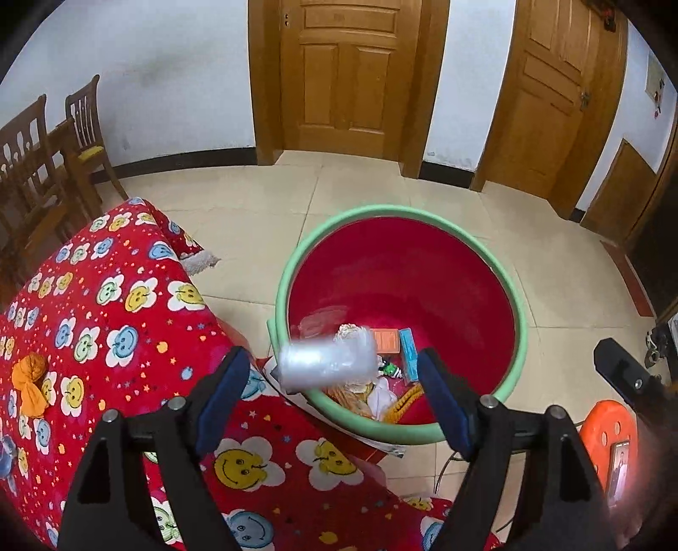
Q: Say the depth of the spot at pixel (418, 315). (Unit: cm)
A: 40.7 centimetres.
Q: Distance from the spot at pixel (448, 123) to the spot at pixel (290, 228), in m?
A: 1.023 metres.
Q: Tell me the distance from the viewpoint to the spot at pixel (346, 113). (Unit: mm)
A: 1373 millimetres.
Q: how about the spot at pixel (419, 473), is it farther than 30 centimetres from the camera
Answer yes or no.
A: Yes.
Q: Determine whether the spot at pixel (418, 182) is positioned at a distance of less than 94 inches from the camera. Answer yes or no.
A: Yes.
